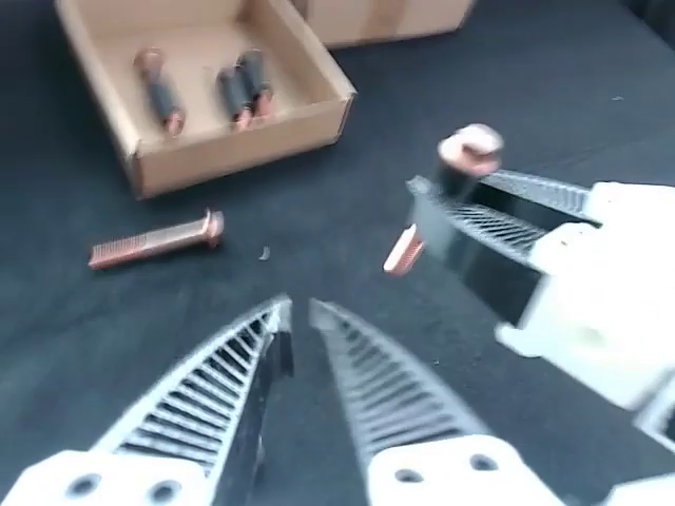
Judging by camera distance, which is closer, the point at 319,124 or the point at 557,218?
the point at 557,218

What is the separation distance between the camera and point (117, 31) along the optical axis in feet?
1.155

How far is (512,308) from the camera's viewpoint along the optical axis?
0.142m

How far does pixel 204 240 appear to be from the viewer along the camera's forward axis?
0.284 m

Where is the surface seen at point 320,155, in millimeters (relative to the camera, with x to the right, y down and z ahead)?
(-6, -67, 353)

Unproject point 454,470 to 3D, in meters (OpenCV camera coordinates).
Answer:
(0.019, 0.034, 0.073)

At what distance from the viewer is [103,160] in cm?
30.8

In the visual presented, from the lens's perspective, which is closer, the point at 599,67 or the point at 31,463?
the point at 31,463

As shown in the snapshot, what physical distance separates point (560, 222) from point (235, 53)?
0.295 m

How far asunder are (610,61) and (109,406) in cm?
61.9

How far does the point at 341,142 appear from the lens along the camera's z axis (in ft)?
1.202

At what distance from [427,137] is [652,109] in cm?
30.5

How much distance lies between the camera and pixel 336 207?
33.1 cm

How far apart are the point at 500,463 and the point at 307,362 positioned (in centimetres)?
19.7

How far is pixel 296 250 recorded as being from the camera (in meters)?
0.304

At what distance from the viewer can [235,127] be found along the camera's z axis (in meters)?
0.283

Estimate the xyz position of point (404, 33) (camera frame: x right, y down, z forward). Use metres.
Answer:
(0.072, -0.201, 0.455)

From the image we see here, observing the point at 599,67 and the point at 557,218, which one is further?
the point at 599,67

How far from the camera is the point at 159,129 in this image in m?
0.315

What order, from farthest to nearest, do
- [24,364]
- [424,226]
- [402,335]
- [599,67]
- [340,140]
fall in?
[599,67] > [340,140] > [402,335] > [24,364] > [424,226]

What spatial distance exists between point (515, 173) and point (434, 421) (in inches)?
14.14

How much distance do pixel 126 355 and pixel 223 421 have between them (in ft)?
0.586

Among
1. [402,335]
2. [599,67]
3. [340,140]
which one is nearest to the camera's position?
[402,335]
